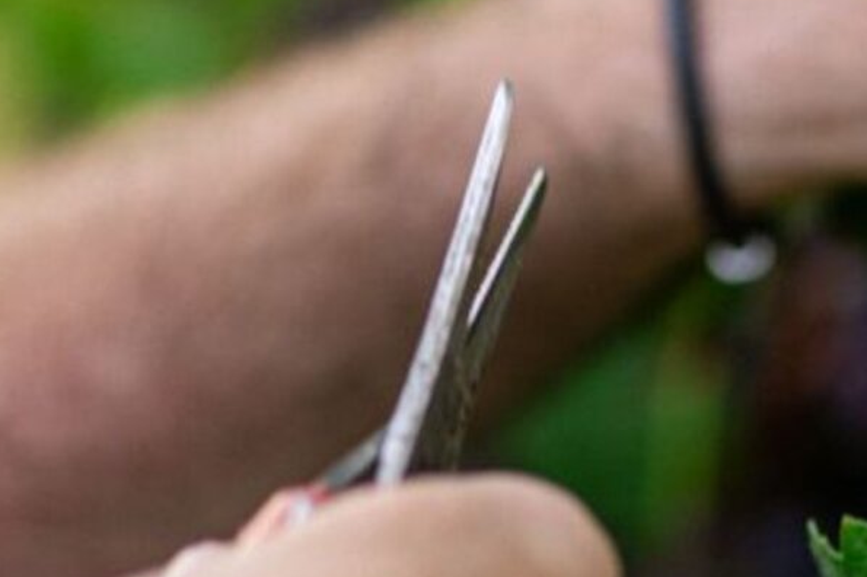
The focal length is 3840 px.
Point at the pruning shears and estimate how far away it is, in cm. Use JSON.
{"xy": [442, 343], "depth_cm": 41.7}
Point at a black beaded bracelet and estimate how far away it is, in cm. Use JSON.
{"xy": [692, 92], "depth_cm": 68.8}
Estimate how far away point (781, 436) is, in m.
0.913
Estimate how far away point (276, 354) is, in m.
0.767
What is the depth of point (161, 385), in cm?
78.0
